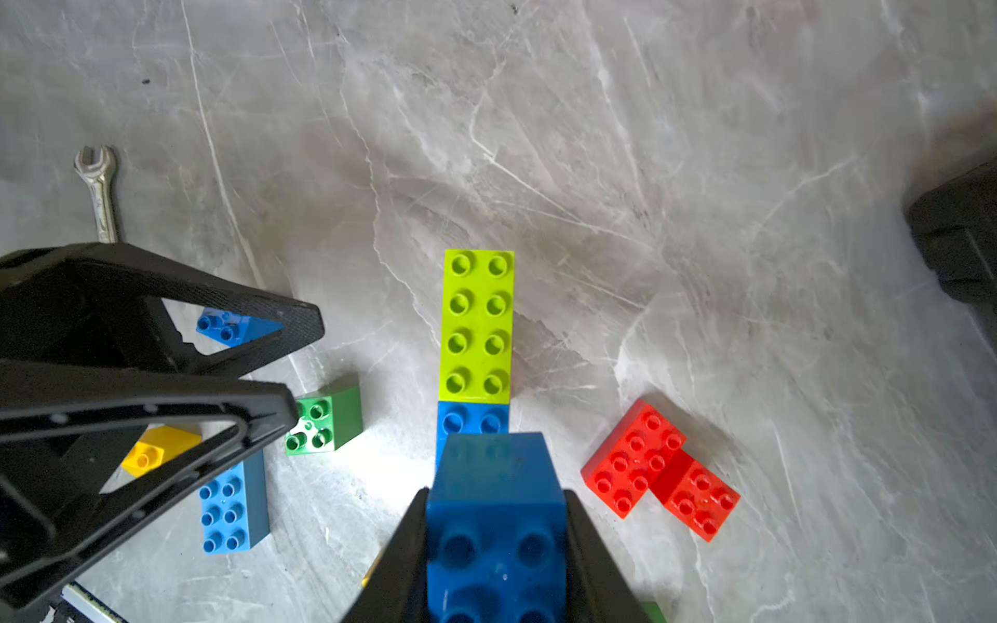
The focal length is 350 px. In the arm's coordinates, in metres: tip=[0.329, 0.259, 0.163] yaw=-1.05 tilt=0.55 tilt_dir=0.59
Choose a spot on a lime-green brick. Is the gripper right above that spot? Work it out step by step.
Lime-green brick: pixel (479, 273)
Spot straight below the gripper: (498, 510)
Offset right in the image: about -0.012 m
Offset up in the image: about 0.070 m
Image right, in the arm's axes = (cos(yaw), sin(yaw)) = (cos(-1.05), sin(-1.05)) = (0.498, -0.867)
Image up, in the arm's axes = (-sin(yaw), cos(yaw)) = (0.867, 0.498)
Move = offset right * image right + offset up * image up = -0.012 * (0.498, -0.867) + 0.070 * (0.867, 0.498) = (0.055, 0.045) m
Goal = tip + move = (0.329, 0.259) + (0.055, 0.045) = (0.384, 0.304) m
Distance to move = sqrt(0.055^2 + 0.045^2) = 0.071 m
Lined up (within 0.02 m)? 0.071 >= 0.02, so no
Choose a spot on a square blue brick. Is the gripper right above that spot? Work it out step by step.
Square blue brick: pixel (465, 418)
Spot straight below the gripper: (498, 510)
Offset right in the image: about -0.018 m
Offset up in the image: about 0.011 m
Image right, in the arm's axes = (cos(yaw), sin(yaw)) = (cos(-1.05), sin(-1.05)) = (0.498, -0.867)
Image up, in the arm's axes = (-sin(yaw), cos(yaw)) = (0.867, 0.498)
Move = offset right * image right + offset up * image up = -0.018 * (0.498, -0.867) + 0.011 * (0.867, 0.498) = (0.001, 0.021) m
Goal = tip + move = (0.329, 0.259) + (0.001, 0.021) = (0.330, 0.280) m
Distance to move = sqrt(0.001^2 + 0.021^2) = 0.021 m
Lined up (within 0.02 m)? 0.021 >= 0.02, so no
